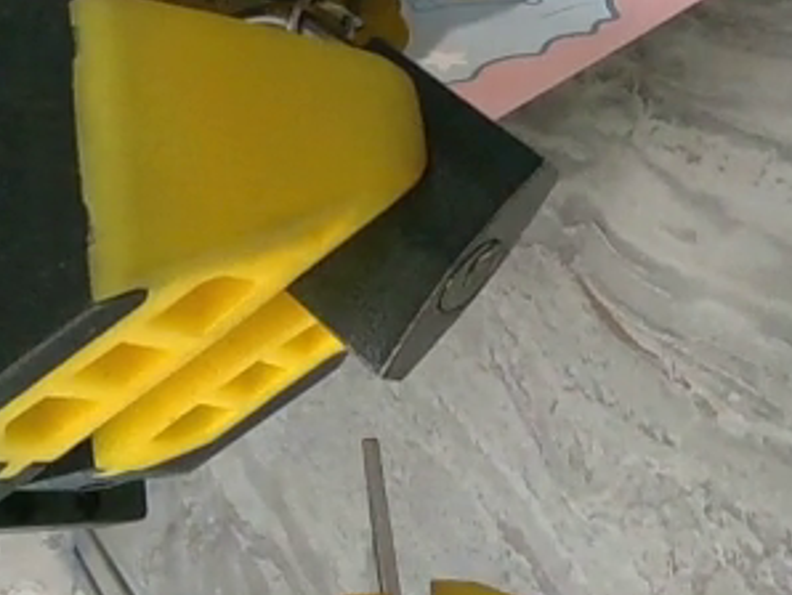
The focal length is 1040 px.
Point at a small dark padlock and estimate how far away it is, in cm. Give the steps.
Location: (442, 232)
Endpoints: (329, 326), (479, 116)
Size in pixels = √((479 - 329)² + (326 - 116)²) = 258 px
Real size ≈ 3.0 cm
Depth = focal length × real size / size in pixels = 1040 × 3.0 / 258 = 12.1 cm
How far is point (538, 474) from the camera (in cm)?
20.6
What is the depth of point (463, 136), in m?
0.119
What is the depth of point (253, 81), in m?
0.112
